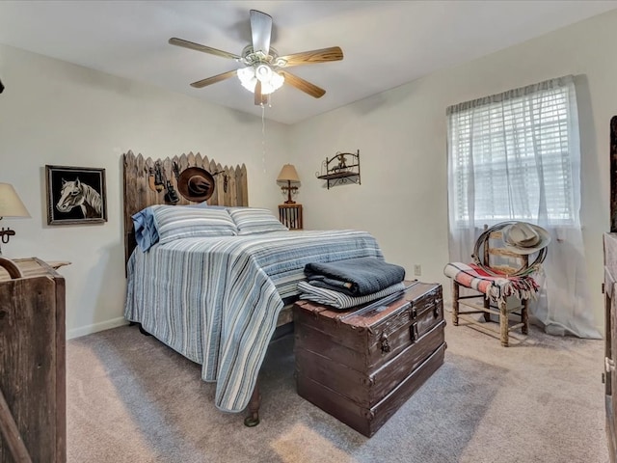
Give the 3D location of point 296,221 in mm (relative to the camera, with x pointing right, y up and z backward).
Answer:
(-179, 150, -4320)

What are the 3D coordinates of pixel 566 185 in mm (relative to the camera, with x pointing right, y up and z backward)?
(1978, 351, -2236)

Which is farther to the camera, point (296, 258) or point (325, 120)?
point (325, 120)

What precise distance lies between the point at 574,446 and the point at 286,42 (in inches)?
115

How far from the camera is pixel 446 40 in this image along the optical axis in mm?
2383

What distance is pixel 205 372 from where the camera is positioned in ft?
5.08

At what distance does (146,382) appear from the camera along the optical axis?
1777 millimetres

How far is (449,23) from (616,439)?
251 centimetres

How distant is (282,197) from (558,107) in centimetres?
315

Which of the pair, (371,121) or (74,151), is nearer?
(74,151)

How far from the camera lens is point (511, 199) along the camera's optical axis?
8.13 ft

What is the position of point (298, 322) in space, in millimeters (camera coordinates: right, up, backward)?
(-54, -483, -1546)

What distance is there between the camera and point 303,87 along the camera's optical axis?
94.7 inches

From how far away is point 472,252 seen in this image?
272cm

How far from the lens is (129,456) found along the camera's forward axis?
48.1 inches

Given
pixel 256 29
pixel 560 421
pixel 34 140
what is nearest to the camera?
pixel 560 421

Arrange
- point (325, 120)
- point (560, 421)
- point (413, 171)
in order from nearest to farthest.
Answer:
point (560, 421)
point (413, 171)
point (325, 120)

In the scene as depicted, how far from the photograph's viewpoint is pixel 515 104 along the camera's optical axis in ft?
8.00

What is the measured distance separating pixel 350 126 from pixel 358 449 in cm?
332

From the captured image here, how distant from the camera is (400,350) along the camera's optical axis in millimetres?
1475

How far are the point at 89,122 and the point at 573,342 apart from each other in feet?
14.1

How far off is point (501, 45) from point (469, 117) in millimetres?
584

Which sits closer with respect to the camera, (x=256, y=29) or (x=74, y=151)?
(x=256, y=29)
